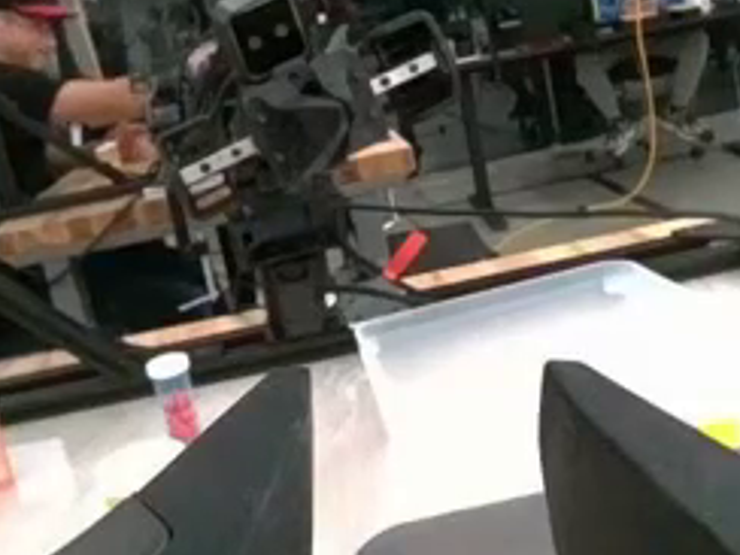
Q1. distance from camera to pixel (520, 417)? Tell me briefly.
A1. Pixel (520, 417) appears at a camera distance of 0.522 m.

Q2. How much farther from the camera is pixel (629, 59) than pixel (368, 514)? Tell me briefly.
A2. In this image, pixel (629, 59) is behind pixel (368, 514) by roughly 3.480 m.

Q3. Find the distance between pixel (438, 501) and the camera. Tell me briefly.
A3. In camera coordinates, pixel (438, 501) has a depth of 0.517 m.

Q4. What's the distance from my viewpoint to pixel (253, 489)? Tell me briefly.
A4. Measured from the camera, pixel (253, 489) is 0.077 m away.

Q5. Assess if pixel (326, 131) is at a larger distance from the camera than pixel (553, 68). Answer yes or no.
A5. No

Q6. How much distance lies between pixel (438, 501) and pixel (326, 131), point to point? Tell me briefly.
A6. The distance separating pixel (438, 501) and pixel (326, 131) is roughly 0.203 m.

